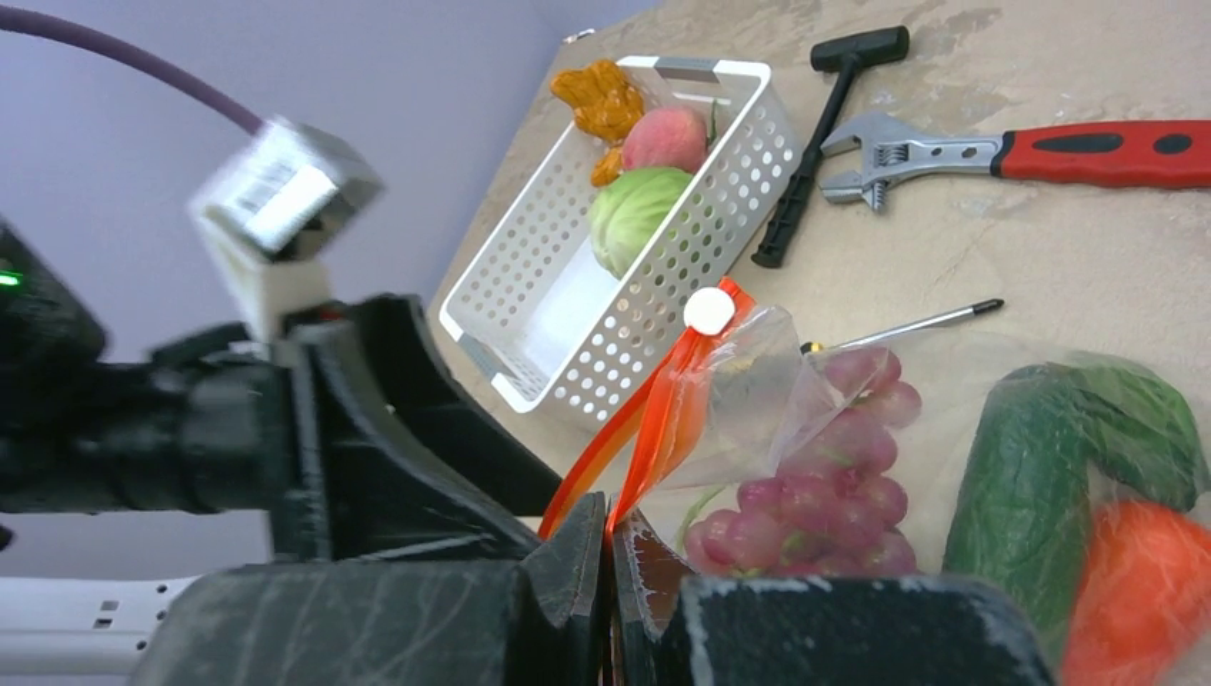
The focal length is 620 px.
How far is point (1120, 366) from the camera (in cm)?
28.2
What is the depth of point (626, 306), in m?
0.424
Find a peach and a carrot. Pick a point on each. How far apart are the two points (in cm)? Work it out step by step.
Peach: at (666, 139), depth ≈ 49.4 cm
Carrot: at (1141, 615), depth ≈ 23.6 cm
Offset in the image plane ≈ 31.6 cm
Depth offset = 49.4 - 23.6 = 25.8 cm
Distance = sqrt(offset in the image plane^2 + depth offset^2) = sqrt(31.6^2 + 25.8^2) = 40.8 cm
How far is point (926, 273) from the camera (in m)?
0.371
